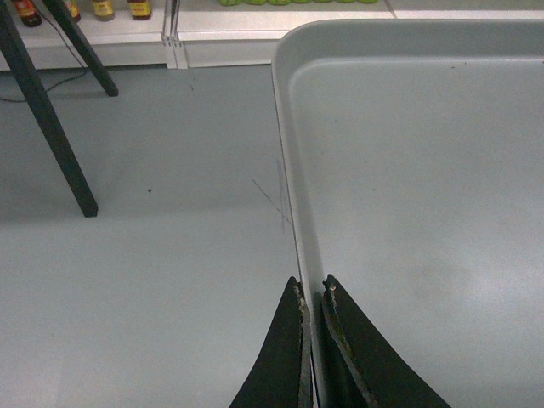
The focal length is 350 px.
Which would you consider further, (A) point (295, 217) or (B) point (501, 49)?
(B) point (501, 49)

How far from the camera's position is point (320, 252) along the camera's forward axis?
0.357ft

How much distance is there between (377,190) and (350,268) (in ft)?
0.106

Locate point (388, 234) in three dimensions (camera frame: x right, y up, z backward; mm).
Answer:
(36, -8, -113)

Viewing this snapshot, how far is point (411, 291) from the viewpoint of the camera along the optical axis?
103 mm

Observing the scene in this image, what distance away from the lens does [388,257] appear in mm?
109

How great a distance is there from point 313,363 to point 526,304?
0.068 meters

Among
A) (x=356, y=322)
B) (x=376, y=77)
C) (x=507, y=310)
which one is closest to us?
(x=356, y=322)

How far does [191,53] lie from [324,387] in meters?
1.455

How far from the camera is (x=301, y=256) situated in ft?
0.380

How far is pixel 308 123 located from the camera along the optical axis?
137mm

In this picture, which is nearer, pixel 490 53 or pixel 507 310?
pixel 507 310

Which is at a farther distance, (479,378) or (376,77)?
(376,77)

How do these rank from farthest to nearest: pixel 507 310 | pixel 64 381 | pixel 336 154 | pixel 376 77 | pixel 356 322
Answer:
pixel 64 381 > pixel 376 77 > pixel 336 154 > pixel 507 310 > pixel 356 322

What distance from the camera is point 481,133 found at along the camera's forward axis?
0.141 m

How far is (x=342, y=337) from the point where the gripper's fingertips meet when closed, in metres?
0.025

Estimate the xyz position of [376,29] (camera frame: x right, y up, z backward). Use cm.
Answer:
(4.5, 8.3, -15.6)

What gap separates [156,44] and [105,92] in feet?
0.875

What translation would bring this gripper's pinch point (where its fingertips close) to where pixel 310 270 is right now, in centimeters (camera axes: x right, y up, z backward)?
(0.0, 0.5, 0.1)

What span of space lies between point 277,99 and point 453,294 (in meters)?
0.099

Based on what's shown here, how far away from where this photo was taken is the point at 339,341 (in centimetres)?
7.8

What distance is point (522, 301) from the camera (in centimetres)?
10.3

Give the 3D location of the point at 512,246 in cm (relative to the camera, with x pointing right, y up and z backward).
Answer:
(7.8, -1.2, -11.3)

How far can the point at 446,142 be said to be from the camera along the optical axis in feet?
0.449

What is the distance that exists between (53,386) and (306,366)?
949mm

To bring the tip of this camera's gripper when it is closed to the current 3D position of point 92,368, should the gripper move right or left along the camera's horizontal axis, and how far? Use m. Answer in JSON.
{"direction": "left", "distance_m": 0.443}

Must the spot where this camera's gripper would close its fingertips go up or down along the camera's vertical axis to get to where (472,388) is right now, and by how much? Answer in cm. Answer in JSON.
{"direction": "down", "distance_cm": 2.9}
